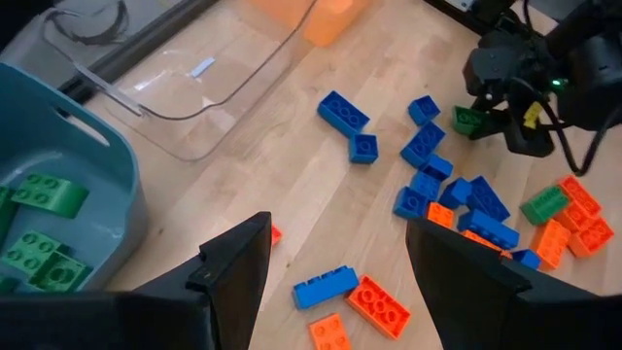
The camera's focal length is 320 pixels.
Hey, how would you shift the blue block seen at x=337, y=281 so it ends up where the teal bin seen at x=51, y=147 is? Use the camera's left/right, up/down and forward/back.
0.297 meters to the left, then 0.135 meters up, then 0.009 meters forward
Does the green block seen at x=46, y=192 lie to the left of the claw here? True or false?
true
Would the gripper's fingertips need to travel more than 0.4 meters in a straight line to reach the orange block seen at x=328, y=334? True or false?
false
